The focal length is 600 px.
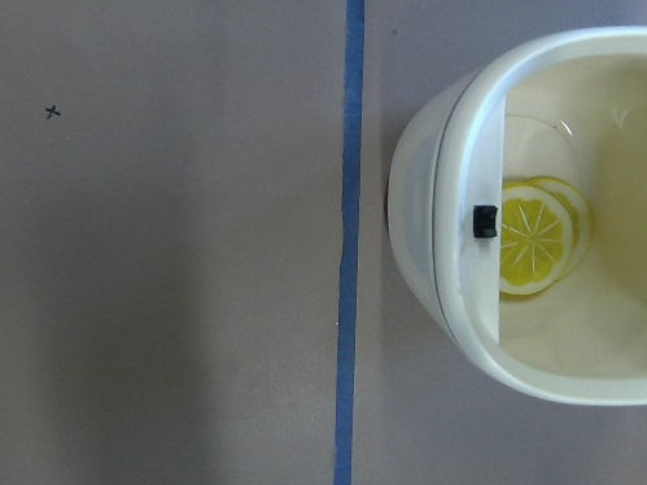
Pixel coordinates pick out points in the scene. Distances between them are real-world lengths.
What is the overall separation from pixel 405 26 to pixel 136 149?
0.166m

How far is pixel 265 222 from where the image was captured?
34.3 cm

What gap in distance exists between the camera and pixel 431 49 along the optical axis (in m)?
0.338

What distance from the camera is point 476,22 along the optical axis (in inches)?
13.30

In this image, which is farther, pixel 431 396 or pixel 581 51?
pixel 431 396

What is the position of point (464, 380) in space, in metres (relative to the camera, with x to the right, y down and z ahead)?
(0.084, 0.082, 0.366)

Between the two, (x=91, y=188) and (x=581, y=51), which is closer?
(x=581, y=51)

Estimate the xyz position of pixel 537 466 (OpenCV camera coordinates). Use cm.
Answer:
(13.0, 13.6, 37.6)

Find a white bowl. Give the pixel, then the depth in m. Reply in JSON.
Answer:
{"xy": [447, 276], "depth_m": 0.217}

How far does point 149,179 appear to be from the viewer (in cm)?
33.5

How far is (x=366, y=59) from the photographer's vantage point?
1.101 feet

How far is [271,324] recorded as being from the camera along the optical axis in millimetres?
352

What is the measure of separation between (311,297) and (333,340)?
0.029m

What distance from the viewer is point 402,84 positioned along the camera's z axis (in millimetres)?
339

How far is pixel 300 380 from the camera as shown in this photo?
0.357 meters

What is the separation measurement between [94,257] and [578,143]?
0.283m

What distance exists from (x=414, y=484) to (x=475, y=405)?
2.39 inches
